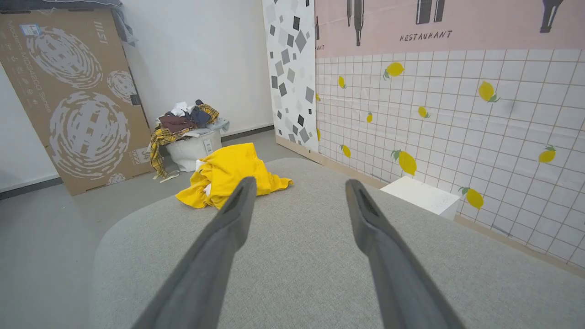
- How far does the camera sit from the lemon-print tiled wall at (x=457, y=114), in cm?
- Estimated at 73.2 centimeters.
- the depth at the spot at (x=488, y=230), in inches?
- About 29.4 inches.
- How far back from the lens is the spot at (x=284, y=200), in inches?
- 17.8 inches from the camera.
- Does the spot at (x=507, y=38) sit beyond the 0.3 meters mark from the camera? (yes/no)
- Yes.
